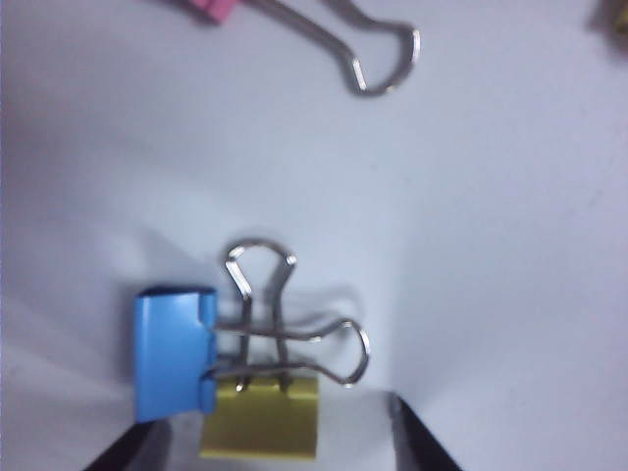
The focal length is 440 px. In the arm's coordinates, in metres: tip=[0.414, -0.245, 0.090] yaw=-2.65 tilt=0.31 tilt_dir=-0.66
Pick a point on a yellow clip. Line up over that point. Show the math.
Yellow clip: at (259, 421)
Where the gripper would land: (279, 413)
Error right in the picture ≈ -0.005 m
Error up in the picture ≈ -0.003 m
Picture right, in the arm's axes = (cos(yaw), sin(yaw)) = (cos(-2.65), sin(-2.65)) = (-0.882, -0.472)
Picture up, in the arm's axes = (-sin(yaw), cos(yaw)) = (0.472, -0.882)
Move = error right × picture right + error up × picture up = -0.005 × (-0.882, -0.472) + (-0.003) × (0.472, -0.882) = (0.003, 0.005) m
Target = tip + move = (0.414, -0.245) + (0.003, 0.005) = (0.417, -0.240) m
Distance to move = √(0.003² + 0.005²) = 0.006 m
Lined up to begin with (within 0.02 m)? 0.006 < 0.02, so yes
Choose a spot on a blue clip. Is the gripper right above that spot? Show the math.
Blue clip: at (177, 353)
Where the gripper would land: (279, 413)
Error right in the picture ≈ -0.021 m
Error up in the picture ≈ 0.014 m
Picture right, in the arm's axes = (cos(yaw), sin(yaw)) = (cos(-2.65), sin(-2.65)) = (-0.882, -0.472)
Picture up, in the arm's axes = (-sin(yaw), cos(yaw)) = (0.472, -0.882)
Move = error right × picture right + error up × picture up = -0.021 × (-0.882, -0.472) + 0.014 × (0.472, -0.882) = (0.025, -0.002) m
Target = tip + move = (0.414, -0.245) + (0.025, -0.002) = (0.439, -0.247) m
Distance to move = √(0.025² + (-0.002)²) = 0.025 m
Lined up (within 0.02 m)? 0.025 ≥ 0.02, so no
